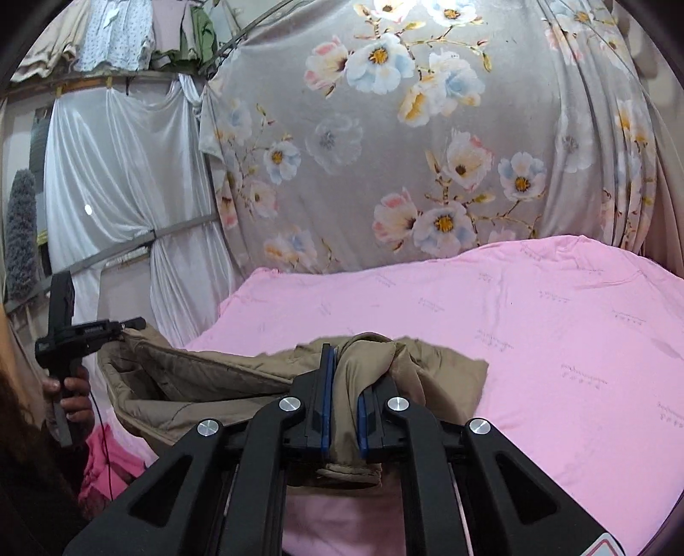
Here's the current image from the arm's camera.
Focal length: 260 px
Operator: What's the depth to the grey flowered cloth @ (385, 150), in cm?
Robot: 76.4 centimeters
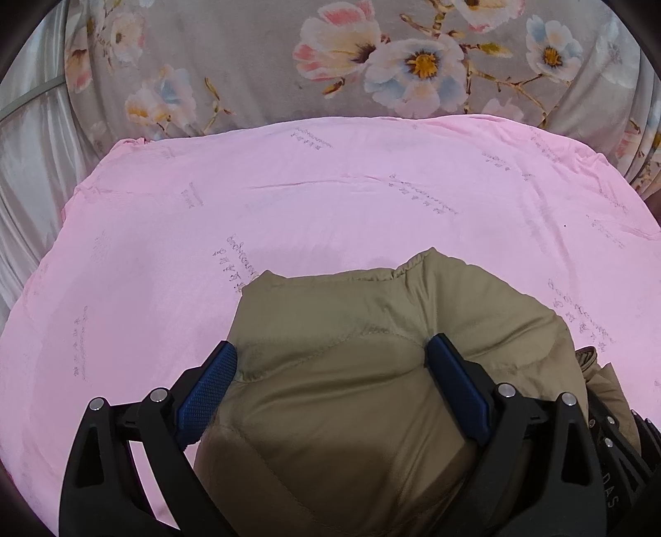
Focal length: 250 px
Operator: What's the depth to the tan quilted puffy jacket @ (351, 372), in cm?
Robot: 9.7 centimeters
